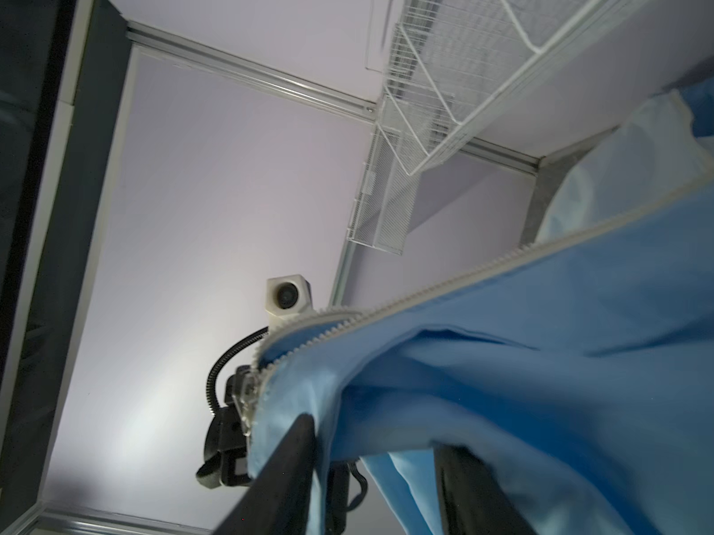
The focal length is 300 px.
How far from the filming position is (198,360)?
0.738 meters

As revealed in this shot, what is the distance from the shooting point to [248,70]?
667 millimetres

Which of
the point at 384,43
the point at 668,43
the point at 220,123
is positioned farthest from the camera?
the point at 220,123

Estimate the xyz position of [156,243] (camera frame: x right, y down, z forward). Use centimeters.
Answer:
(-45.8, -5.4, 71.7)

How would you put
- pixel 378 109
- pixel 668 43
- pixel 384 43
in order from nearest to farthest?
pixel 668 43
pixel 384 43
pixel 378 109

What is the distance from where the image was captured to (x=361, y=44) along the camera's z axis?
1.567 feet

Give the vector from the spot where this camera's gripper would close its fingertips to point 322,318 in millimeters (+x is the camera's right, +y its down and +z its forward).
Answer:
(-19, -27, 35)

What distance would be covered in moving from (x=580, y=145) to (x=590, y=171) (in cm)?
26.6

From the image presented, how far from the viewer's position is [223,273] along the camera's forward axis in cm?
72.4

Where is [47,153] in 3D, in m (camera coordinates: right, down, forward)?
(-1.594, -0.556, 1.633)

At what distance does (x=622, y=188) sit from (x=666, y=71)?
0.588ft

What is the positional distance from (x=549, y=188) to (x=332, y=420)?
27.70 inches

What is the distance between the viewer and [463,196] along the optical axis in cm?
72.4

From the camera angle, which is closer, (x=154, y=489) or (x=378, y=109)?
(x=378, y=109)

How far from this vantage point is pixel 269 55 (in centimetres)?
60.9

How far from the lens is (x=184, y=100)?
0.692 meters

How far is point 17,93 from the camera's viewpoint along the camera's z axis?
5.319 feet

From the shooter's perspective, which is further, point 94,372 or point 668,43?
point 94,372

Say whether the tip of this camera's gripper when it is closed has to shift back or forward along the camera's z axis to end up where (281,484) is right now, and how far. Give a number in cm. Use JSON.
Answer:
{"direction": "back", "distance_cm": 2.3}

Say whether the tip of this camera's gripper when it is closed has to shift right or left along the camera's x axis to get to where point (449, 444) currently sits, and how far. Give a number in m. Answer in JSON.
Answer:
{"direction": "right", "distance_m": 0.020}

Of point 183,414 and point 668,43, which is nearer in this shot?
point 668,43

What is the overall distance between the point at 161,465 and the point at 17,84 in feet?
6.661

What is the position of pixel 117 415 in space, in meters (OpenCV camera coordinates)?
(-0.555, 0.322, 0.745)

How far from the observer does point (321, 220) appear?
28.26 inches

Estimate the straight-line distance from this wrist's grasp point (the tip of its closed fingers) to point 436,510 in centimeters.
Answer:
4.8

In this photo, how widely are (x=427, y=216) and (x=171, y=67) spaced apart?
0.664m

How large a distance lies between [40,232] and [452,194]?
2.164 m
